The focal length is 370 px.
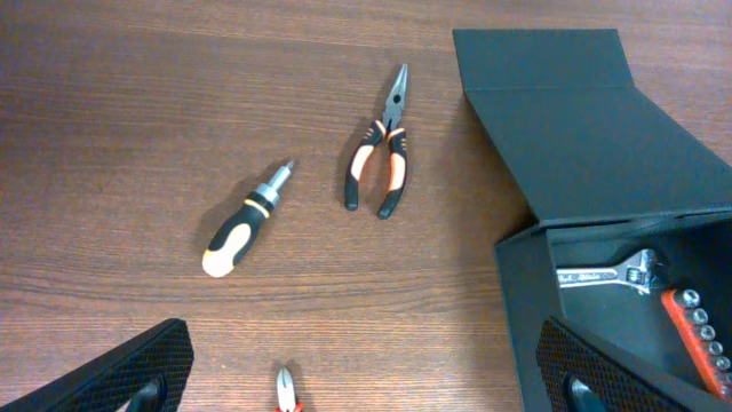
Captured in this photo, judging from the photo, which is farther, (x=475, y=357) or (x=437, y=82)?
(x=437, y=82)

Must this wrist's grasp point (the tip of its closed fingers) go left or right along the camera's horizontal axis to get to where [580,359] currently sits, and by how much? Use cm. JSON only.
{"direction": "right", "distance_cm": 4.6}

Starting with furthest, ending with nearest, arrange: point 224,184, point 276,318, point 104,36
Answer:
point 104,36 > point 224,184 > point 276,318

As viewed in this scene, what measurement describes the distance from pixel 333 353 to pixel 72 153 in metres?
0.292

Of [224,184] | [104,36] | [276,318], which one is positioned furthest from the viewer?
[104,36]

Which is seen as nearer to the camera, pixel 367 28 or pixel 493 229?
pixel 493 229

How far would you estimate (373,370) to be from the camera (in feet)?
1.011

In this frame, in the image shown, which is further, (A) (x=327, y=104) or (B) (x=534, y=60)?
(B) (x=534, y=60)

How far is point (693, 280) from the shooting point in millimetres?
339

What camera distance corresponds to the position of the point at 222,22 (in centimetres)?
38.5

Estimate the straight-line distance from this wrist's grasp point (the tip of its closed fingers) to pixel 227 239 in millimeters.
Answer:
227

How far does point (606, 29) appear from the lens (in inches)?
17.11

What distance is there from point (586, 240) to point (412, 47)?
0.863 ft

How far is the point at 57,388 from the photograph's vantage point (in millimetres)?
60

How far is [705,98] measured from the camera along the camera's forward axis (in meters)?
0.422

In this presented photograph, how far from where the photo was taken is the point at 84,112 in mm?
342

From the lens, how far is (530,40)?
41.8cm

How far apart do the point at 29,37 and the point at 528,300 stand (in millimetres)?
519

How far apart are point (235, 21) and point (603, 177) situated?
381mm

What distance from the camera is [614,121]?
358 mm

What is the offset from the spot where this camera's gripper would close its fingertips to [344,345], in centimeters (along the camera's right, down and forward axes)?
(-1.7, 8.2, 21.6)

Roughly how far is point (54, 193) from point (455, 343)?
1.222ft

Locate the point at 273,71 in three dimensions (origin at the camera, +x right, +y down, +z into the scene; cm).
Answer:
(-9.3, -13.7, 37.5)

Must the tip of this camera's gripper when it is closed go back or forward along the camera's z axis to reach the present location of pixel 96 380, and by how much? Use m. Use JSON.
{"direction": "back", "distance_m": 0.032}

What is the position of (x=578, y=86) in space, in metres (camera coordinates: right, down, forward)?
(0.233, -0.132, 0.405)

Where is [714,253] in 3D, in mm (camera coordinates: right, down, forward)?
(304, 41, 321)

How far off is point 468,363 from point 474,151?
0.652 feet
